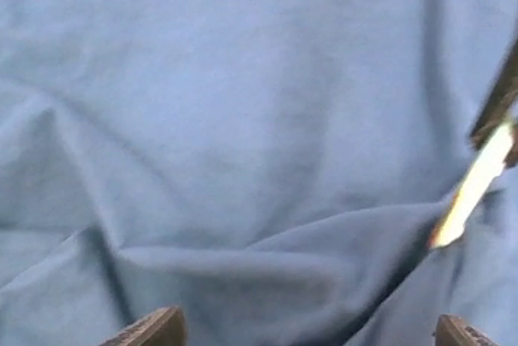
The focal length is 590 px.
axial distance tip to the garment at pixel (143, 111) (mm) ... 157
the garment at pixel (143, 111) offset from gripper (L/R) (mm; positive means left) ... 89
